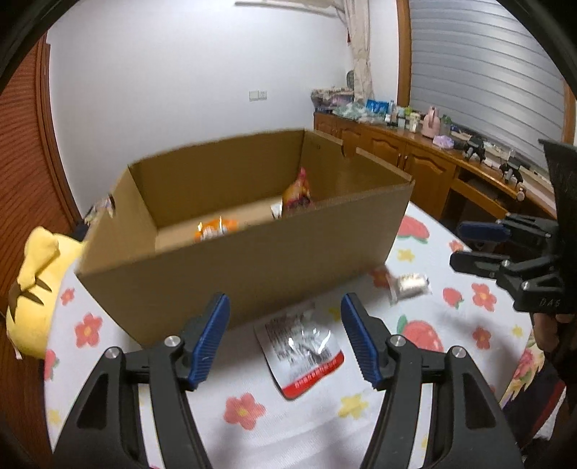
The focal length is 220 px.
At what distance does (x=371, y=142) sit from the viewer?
1.478 metres

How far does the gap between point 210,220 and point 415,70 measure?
2019 millimetres

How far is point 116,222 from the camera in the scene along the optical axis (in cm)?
18.3

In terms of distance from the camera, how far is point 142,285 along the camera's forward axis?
0.124 meters

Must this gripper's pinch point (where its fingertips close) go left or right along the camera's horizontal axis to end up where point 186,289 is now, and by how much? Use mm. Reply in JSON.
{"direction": "left", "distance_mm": 72}

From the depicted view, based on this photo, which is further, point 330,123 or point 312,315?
point 330,123

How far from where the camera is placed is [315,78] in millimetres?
1775

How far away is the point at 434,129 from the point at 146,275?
1.723m

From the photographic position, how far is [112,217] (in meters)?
0.178

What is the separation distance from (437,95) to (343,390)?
6.440 feet

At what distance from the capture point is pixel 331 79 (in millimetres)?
1833

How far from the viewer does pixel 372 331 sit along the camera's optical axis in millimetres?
78

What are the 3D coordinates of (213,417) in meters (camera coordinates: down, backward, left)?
(0.151, -0.135, 0.062)

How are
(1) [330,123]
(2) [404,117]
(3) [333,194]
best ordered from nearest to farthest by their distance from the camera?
1. (3) [333,194]
2. (2) [404,117]
3. (1) [330,123]

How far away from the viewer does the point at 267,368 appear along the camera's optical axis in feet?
0.579

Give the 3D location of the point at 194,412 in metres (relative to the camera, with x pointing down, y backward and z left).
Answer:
(0.150, -0.136, 0.081)

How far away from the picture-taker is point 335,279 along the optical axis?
0.233 metres

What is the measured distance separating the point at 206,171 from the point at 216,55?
1.822 metres

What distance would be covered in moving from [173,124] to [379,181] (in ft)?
6.363

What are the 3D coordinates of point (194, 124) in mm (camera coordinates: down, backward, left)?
(-1012, -1636, 813)

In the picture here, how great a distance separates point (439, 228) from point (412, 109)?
1653 millimetres

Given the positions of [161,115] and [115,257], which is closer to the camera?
[115,257]

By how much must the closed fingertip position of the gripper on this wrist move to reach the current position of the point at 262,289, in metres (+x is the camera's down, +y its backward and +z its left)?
(0.007, -0.053, 0.021)

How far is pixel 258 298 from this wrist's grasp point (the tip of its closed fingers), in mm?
67

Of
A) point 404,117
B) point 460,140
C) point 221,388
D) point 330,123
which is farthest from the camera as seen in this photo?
point 330,123

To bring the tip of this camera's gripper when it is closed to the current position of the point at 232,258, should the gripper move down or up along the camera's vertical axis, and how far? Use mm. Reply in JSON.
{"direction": "up", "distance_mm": 23}

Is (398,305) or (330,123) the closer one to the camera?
(398,305)
